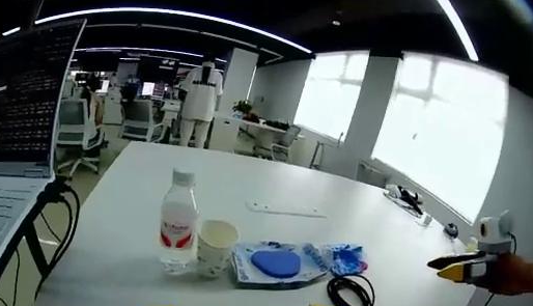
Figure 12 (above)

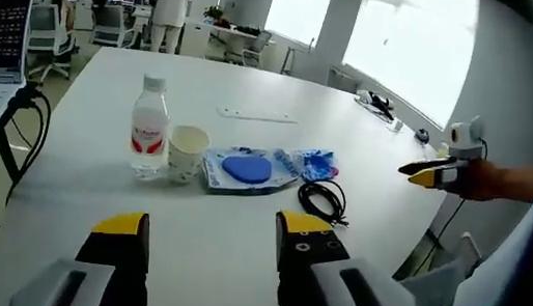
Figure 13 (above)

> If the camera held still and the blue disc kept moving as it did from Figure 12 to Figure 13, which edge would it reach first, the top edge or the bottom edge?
The top edge.
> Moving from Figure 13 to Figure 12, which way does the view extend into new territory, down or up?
Up.
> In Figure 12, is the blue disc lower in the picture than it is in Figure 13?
Yes.
